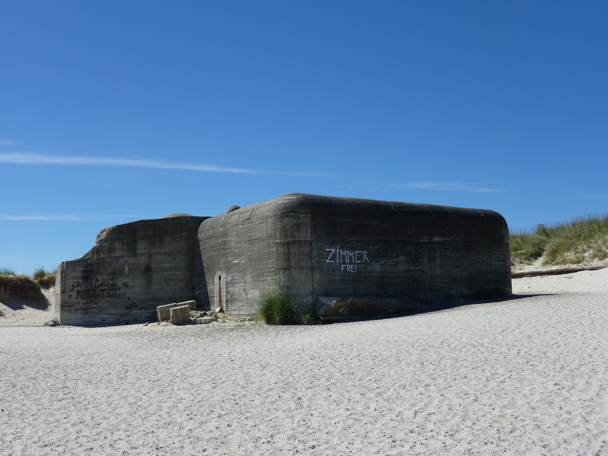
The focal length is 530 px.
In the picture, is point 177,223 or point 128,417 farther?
point 177,223

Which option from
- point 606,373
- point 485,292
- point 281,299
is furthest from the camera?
point 485,292

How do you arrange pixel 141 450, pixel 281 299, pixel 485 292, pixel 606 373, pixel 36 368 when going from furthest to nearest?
pixel 485 292 > pixel 281 299 > pixel 36 368 > pixel 606 373 > pixel 141 450

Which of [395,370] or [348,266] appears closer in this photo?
[395,370]

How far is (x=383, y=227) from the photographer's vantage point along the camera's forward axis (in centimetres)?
1290

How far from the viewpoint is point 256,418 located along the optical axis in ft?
16.7

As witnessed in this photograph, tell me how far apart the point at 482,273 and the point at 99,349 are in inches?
384

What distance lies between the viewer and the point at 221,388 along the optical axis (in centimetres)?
609

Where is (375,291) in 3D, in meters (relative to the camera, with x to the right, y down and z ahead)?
(1.69, 1.50, 12.56)

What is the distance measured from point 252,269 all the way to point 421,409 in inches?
318

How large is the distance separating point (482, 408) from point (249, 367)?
10.2 ft

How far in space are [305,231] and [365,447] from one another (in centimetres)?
785

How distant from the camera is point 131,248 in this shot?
1523 cm

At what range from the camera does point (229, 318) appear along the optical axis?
13352mm

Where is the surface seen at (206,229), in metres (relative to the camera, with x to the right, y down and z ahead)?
(-2.76, 0.05, 15.00)

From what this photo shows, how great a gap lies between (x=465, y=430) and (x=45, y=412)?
4.10 meters

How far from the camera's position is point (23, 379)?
6812mm

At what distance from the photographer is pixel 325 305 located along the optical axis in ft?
38.3

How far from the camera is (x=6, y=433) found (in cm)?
484

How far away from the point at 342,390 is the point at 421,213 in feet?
27.4

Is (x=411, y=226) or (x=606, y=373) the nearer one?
(x=606, y=373)

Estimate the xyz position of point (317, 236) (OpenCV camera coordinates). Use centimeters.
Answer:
(31, 19, 1209)

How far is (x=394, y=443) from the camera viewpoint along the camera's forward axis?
4406 millimetres
